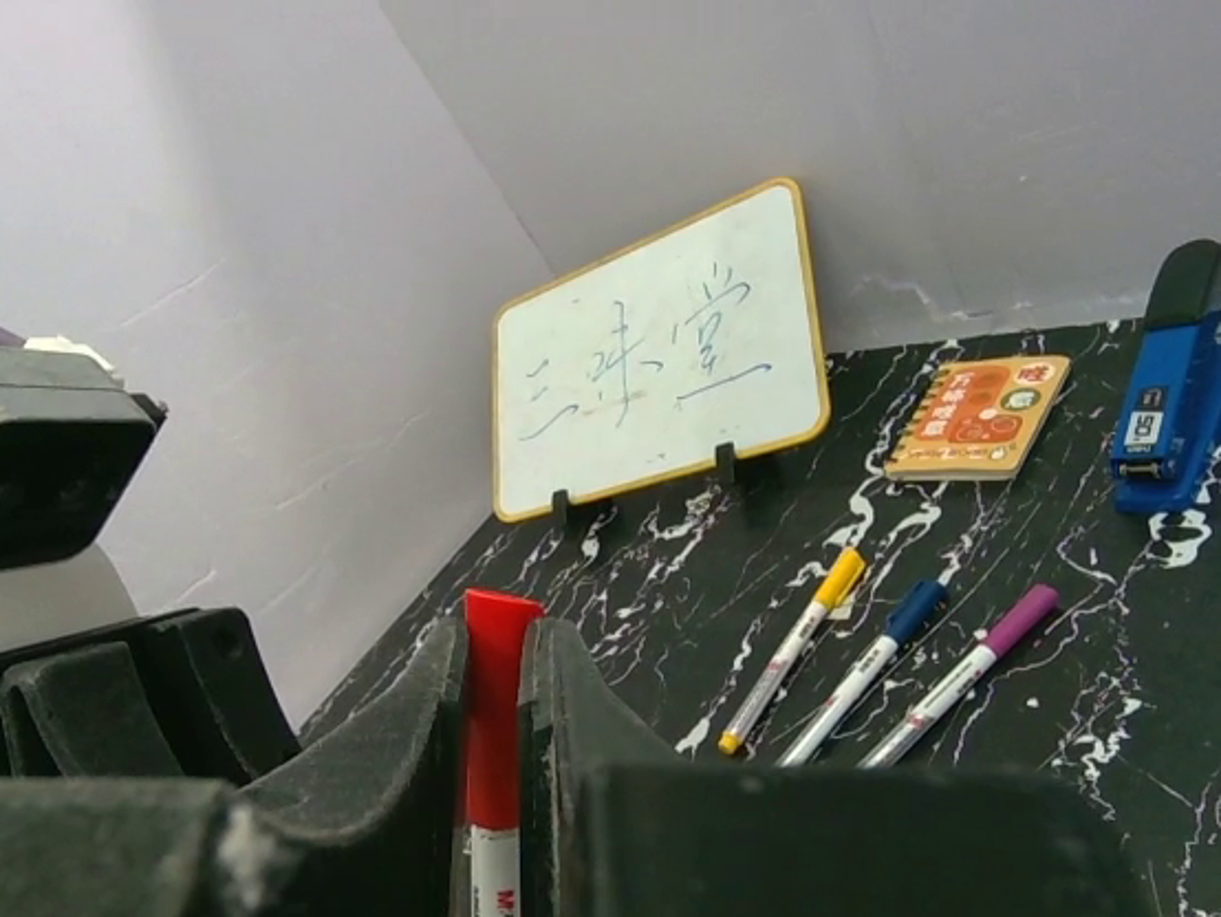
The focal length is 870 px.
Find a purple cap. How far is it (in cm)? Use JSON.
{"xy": [1043, 596], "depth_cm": 39.8}
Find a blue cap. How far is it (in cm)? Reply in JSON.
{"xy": [911, 616], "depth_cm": 43.5}
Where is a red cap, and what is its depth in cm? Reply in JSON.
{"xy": [499, 618], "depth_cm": 14.4}
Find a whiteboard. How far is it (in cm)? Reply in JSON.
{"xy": [671, 351], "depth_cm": 66.8}
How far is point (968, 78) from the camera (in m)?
0.51
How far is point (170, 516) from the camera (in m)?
0.70
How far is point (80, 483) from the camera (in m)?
0.18
